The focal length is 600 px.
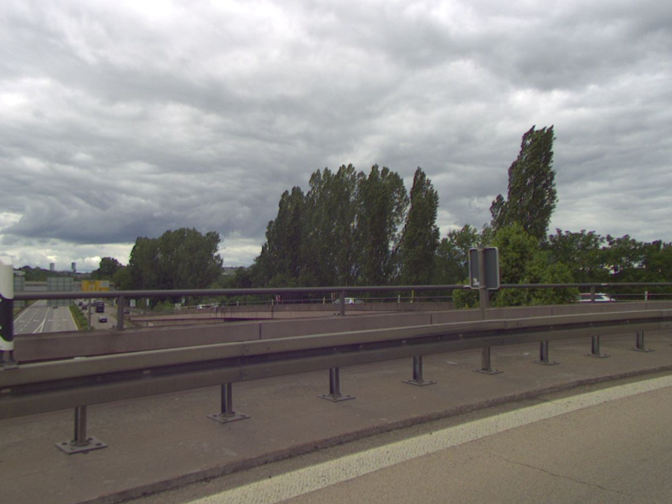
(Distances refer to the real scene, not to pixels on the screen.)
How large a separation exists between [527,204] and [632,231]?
8288 mm

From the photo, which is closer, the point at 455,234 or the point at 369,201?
the point at 455,234

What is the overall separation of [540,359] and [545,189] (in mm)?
50216

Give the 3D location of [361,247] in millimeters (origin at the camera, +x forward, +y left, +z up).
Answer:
(78670, -3088, 560)

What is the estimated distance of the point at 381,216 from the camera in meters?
72.3

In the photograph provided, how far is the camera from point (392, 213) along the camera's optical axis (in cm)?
7532

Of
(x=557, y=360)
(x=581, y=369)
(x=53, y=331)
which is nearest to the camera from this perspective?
(x=53, y=331)

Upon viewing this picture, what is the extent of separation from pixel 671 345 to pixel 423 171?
6359cm

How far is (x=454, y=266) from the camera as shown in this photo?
69624mm

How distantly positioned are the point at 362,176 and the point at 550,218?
27128 millimetres

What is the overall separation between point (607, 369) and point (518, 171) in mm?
51650

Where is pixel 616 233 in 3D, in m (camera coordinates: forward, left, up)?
(54.68, -23.36, 1.53)

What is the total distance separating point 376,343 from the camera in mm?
5955

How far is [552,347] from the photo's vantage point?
9.81 meters

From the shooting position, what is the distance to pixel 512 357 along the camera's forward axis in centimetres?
890

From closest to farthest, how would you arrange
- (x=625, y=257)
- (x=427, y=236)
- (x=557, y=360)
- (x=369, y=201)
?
(x=557, y=360) → (x=625, y=257) → (x=427, y=236) → (x=369, y=201)

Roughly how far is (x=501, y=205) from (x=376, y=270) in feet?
59.8

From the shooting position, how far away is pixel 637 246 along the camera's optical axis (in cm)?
5338

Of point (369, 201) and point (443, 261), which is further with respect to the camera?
point (369, 201)

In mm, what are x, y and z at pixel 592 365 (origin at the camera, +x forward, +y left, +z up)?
(8404, -3308, -1437)

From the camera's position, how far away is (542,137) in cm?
5642

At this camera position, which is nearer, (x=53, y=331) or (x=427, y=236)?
(x=53, y=331)

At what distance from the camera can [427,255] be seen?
65.1 metres
